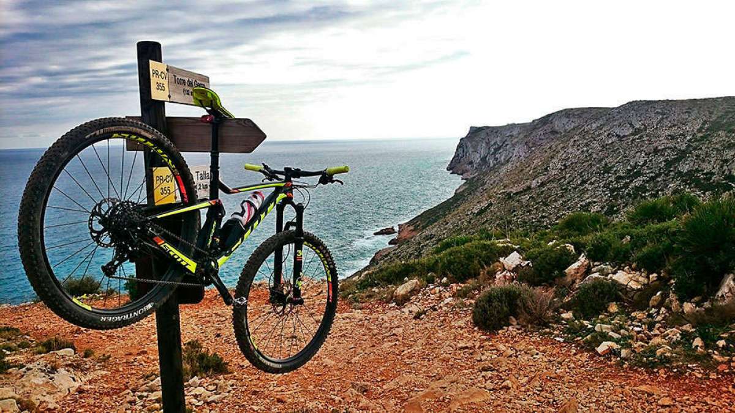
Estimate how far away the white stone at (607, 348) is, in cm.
625.0
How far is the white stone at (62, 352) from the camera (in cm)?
763.3
